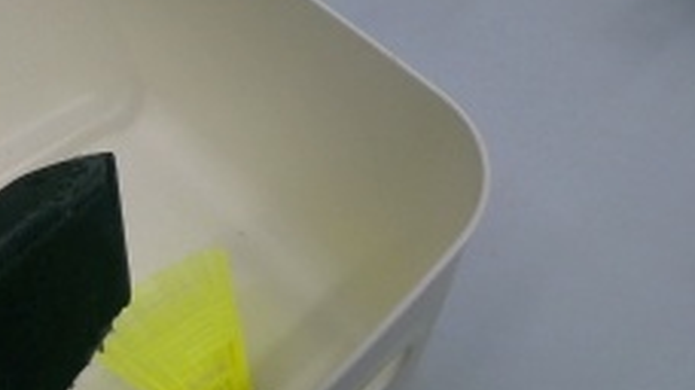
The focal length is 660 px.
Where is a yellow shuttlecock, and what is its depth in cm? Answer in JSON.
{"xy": [172, 345], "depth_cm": 26.4}
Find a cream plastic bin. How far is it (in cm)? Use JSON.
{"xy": [123, 41], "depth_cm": 33.9}
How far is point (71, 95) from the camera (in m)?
0.35
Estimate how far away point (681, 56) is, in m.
0.44
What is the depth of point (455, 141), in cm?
19.2
